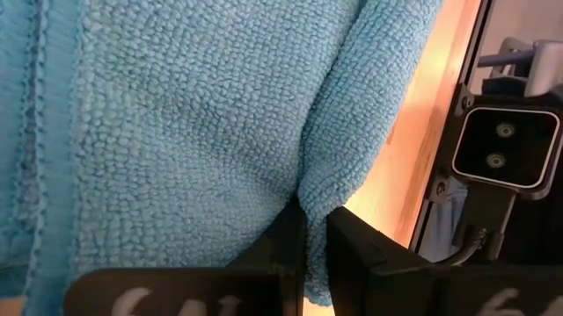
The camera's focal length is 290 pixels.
In three-dimensional space, how far apart are pixel (186, 51) and pixel (190, 16)?
I'd say 0.8 cm.
What distance separates pixel (186, 51) from the camera?
Maybe 7.0 cm.
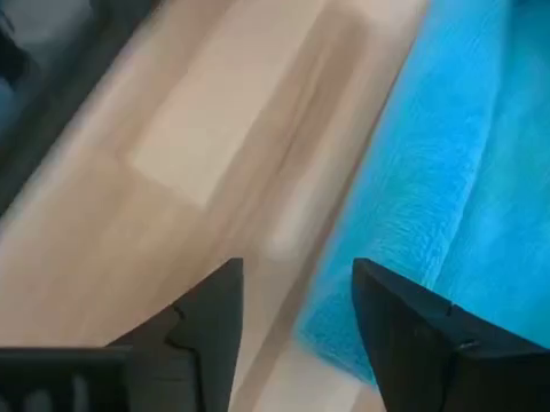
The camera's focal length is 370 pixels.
In three-dimensional space, how far apart are pixel (237, 365) and pixel (169, 327)?
I'd say 8.5 cm.
What distance separates pixel (37, 72) from the camera?
Maybe 13.3 cm.
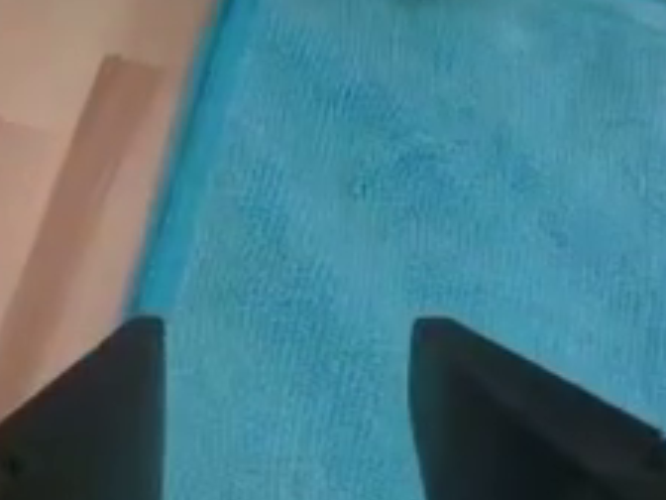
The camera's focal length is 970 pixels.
In three-dimensional space, how far apart are pixel (179, 96) and pixel (212, 269)?
I'd say 4.9 cm.
What distance separates pixel (212, 269) from the camera?
Maybe 21.6 cm.
